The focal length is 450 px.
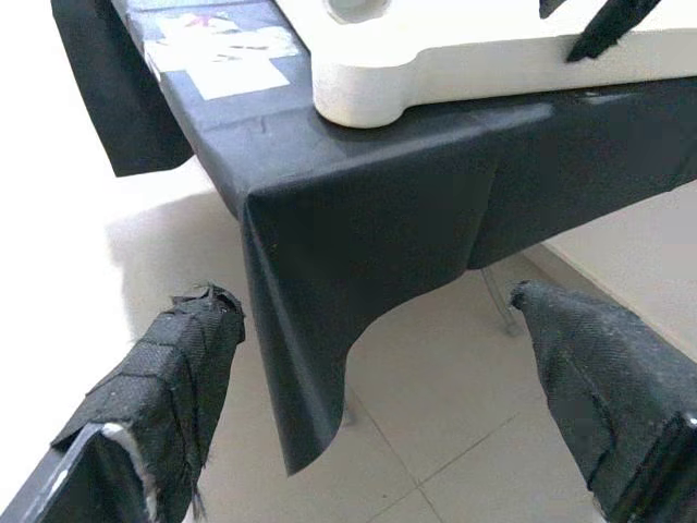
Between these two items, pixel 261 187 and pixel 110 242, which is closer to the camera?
pixel 261 187

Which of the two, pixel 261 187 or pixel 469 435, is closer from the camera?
pixel 261 187

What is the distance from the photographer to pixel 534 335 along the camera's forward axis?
0.097m

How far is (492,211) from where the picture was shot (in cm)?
30.5

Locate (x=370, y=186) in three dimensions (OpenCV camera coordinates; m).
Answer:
(0.011, -0.040, 0.235)

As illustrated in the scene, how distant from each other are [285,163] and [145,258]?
0.978 meters

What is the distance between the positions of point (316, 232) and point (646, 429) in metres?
0.187

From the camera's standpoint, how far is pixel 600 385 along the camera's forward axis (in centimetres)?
7.2

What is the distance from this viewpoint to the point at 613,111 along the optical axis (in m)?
0.291

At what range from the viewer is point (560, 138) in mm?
284

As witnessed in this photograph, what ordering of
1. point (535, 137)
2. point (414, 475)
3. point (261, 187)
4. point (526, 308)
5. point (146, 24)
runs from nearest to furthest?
point (526, 308), point (261, 187), point (535, 137), point (146, 24), point (414, 475)

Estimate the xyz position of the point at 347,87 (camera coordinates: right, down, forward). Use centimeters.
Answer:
(-0.1, -9.2, 23.2)

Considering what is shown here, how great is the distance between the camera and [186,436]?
0.073 m

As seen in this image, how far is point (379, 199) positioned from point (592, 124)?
16.3 cm

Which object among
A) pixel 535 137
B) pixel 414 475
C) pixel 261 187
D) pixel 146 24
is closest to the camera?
pixel 261 187

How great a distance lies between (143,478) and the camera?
0.206ft

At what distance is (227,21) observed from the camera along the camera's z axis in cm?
36.1

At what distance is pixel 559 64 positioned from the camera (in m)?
0.265

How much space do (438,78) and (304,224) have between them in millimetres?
116

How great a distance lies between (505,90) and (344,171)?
0.126 metres

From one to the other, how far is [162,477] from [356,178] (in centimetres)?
18.1

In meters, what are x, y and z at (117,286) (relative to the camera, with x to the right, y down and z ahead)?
(-0.536, 0.054, 1.014)

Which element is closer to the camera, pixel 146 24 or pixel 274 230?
pixel 274 230
